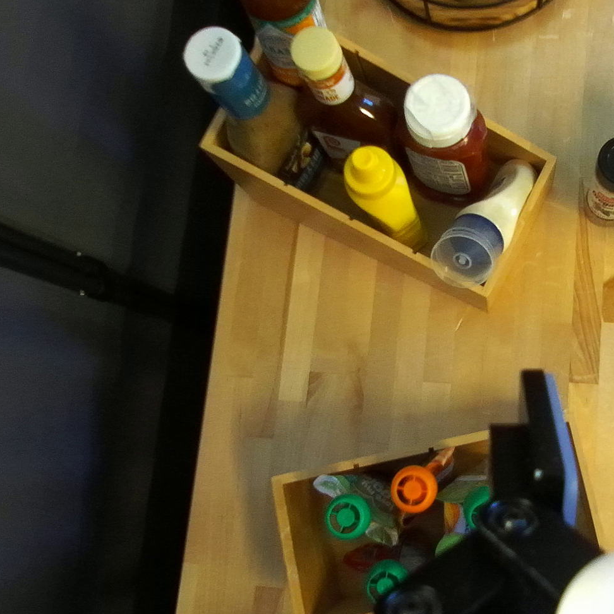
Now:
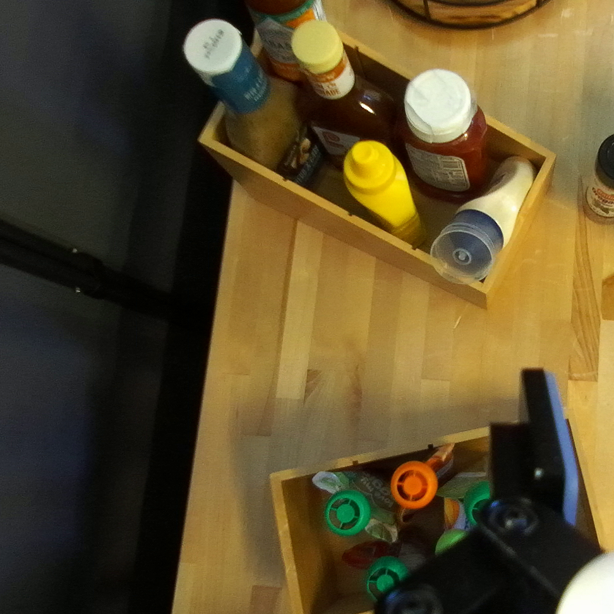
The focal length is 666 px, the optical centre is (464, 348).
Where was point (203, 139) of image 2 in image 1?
[204, 145]
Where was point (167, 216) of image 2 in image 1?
[170, 218]
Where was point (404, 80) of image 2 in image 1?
[404, 84]
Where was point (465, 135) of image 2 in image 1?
[465, 140]
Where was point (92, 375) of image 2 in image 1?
[97, 377]
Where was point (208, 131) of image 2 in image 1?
[209, 137]
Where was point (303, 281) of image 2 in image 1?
[305, 284]
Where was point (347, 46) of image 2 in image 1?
[347, 51]
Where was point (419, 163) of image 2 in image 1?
[420, 167]
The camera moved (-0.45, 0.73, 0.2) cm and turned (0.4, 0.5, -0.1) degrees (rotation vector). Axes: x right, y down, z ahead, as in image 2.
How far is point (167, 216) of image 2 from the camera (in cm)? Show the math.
Same point in image 1: (170, 218)
Lens distortion: small
Corrected for the turn = (170, 218) rotated by (-0.4, -0.5, 0.1) degrees = (164, 222)
Shift in y = 222 - 216 = 6 px, too small to triangulate
Estimated depth: about 85.7 cm
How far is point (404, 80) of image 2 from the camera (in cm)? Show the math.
Same point in image 1: (404, 84)
Lens distortion: small
Corrected for the turn = (404, 84) rotated by (-0.4, -0.5, 0.1) degrees = (399, 89)
Shift in y = 89 - 80 = 9 px, too small to triangulate
Estimated depth: about 58.7 cm
